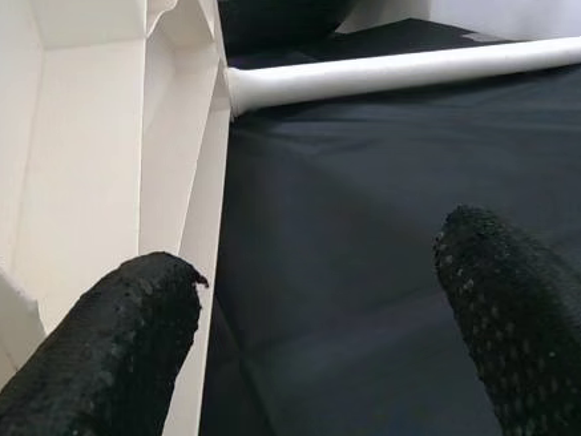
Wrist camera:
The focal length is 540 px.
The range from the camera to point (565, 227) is 305 millimetres.
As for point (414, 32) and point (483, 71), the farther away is point (414, 32).
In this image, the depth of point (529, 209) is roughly 328 millimetres.
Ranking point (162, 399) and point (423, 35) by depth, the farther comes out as point (423, 35).
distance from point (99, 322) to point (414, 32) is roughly 771 millimetres
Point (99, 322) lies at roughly 71 millimetres from the camera.
